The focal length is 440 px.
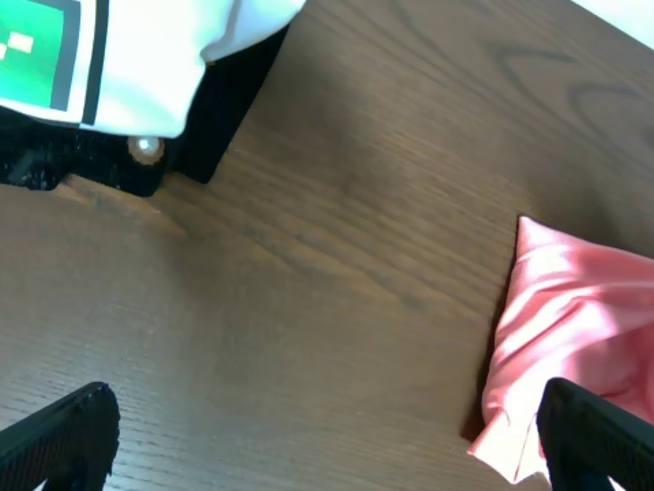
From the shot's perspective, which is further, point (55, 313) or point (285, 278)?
point (285, 278)

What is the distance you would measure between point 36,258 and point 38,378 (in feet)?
0.23

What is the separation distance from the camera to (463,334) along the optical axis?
34.8cm

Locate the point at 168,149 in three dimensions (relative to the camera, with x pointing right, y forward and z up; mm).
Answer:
(-90, 249, 55)

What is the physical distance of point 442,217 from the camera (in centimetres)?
35.7

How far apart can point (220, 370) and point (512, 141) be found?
31.1cm

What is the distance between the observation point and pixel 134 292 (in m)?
0.27

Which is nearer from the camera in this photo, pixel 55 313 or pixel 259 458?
pixel 55 313

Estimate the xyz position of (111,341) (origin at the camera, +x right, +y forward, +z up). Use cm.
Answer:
(-13.0, 26.4, -5.8)

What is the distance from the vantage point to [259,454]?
28.3 cm

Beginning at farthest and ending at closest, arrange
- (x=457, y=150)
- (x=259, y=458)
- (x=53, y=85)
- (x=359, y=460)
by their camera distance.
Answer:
(x=457, y=150) > (x=359, y=460) > (x=259, y=458) > (x=53, y=85)

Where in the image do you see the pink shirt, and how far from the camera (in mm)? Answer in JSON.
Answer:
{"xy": [601, 340], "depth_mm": 377}

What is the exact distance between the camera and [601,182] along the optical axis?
424mm

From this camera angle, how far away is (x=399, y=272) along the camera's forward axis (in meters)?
0.34

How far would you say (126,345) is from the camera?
0.27 m

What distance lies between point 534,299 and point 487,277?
0.05m

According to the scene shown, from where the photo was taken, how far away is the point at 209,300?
287mm
